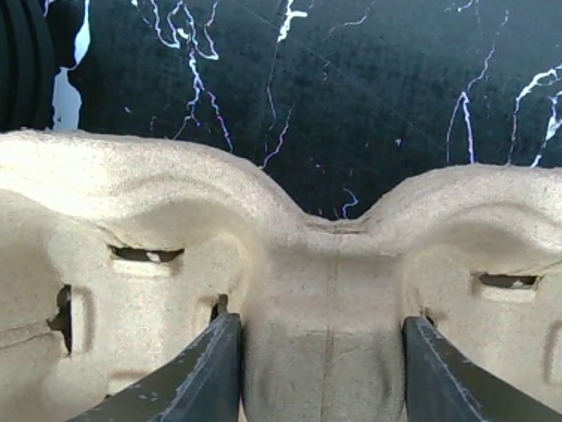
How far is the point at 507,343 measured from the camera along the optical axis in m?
0.168

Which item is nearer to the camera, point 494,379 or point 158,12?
point 494,379

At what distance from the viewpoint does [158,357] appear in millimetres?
174

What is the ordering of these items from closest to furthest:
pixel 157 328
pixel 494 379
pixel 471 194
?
pixel 494 379 → pixel 471 194 → pixel 157 328

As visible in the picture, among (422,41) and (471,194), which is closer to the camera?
(471,194)

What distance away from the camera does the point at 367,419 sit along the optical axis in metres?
0.129

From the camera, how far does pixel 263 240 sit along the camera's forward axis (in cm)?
13.0

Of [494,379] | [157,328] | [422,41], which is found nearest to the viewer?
[494,379]

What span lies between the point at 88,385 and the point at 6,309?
0.034 m

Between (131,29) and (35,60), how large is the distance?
0.036 meters

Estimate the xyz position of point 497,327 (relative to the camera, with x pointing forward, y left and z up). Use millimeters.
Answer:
(167, -64, -35)

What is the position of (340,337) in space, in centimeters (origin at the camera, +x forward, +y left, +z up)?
(12.7, -1.3, -2.8)

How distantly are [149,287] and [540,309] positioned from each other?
0.114 meters

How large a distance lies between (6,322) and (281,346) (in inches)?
3.03

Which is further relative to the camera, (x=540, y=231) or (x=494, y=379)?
(x=540, y=231)

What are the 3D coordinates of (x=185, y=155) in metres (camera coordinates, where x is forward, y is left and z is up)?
(0.128, 0.020, 0.012)

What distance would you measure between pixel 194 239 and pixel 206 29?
0.252 ft

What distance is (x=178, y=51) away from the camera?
0.200 m

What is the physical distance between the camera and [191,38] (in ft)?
0.654

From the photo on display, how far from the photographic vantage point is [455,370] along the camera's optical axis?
103 mm

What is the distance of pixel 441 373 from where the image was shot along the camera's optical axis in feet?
0.333

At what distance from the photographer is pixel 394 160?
0.652 ft
